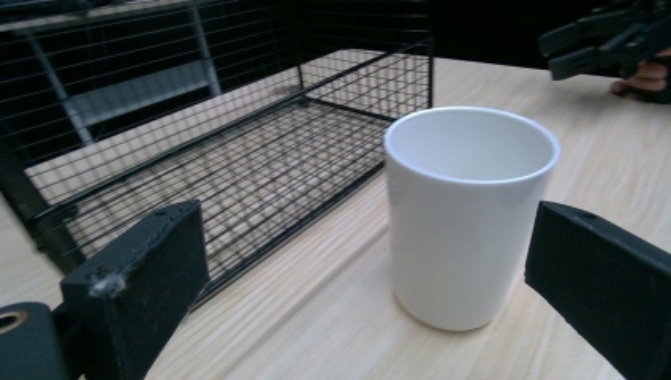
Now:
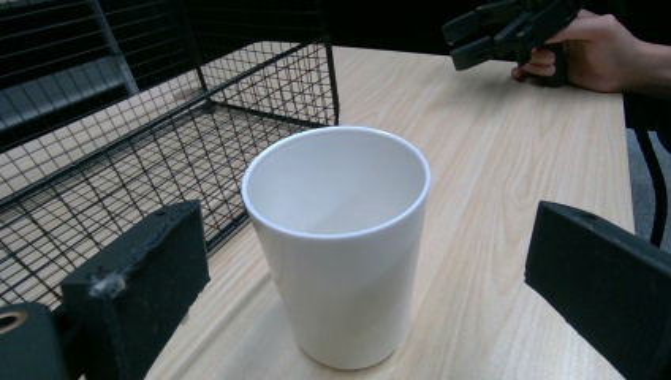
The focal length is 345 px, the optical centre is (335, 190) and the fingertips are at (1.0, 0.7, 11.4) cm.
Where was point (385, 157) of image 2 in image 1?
[503, 136]
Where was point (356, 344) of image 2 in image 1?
[454, 307]
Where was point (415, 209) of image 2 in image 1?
[539, 175]
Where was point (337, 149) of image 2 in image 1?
[455, 128]
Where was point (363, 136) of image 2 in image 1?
[482, 116]
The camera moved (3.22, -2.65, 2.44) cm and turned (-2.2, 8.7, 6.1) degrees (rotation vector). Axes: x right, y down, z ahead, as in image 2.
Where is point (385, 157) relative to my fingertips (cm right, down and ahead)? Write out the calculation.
Match in image 1: (503, 136)
Lens distortion: small
Without the rotation = (503, 136) rotated by (2.2, -8.7, -6.1) degrees = (436, 112)
Parallax in x = 436 - 385 = 51 px
Pixels from centre = 436 - 335 = 101 px
Depth = (focal length · move right - pixels from centre · move ahead) / parallax = (345 · 3.22 - 101 · 2.44) / 51 = (1110.9 - 246.44) / 51 = 864.46 / 51 = 17.0 cm
Right of the camera = (x - centre x) · depth / focal length = (385 - 335) · 17.0 / 345 = 2.5 cm
Down from the camera = (y - centre y) · depth / focal length = (157 - 190) · 17.0 / 345 = -1.6 cm
From the fingertips = (right, down, depth) - fingertips = (2.5, -1.6, 17.0) - (1.0, 0.7, 11.4) = (1.5, -2.3, 5.6) cm
If I closed now, would that point be between the fingertips? no
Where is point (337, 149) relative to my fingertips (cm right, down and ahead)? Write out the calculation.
Match in image 1: (455, 128)
Lens distortion: small
Without the rotation = (455, 128) rotated by (2.2, -8.7, -6.1) degrees = (392, 108)
Parallax in x = 392 - 337 = 55 px
Pixels from centre = 392 - 335 = 57 px
Depth = (focal length · move right - pixels from centre · move ahead) / parallax = (345 · 3.22 - 57 · 2.44) / 55 = (1110.9 - 139.08) / 55 = 971.82 / 55 = 17.7 cm
Right of the camera = (x - centre x) · depth / focal length = (337 - 335) · 17.7 / 345 = 0.1 cm
Down from the camera = (y - centre y) · depth / focal length = (149 - 190) · 17.7 / 345 = -2.1 cm
From the fingertips = (right, down, depth) - fingertips = (0.1, -2.1, 17.7) - (1.0, 0.7, 11.4) = (-0.9, -2.8, 6.3) cm
If I closed now, would that point be between the fingertips? no
